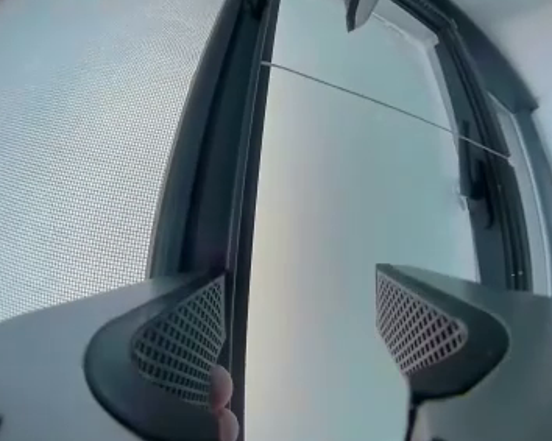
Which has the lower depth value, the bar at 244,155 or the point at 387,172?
The bar at 244,155
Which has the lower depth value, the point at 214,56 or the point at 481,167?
The point at 214,56
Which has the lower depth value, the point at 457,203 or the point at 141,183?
The point at 141,183
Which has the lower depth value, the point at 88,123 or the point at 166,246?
The point at 166,246
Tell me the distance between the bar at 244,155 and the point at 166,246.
5.2 centimetres
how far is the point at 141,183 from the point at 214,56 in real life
11.1 centimetres
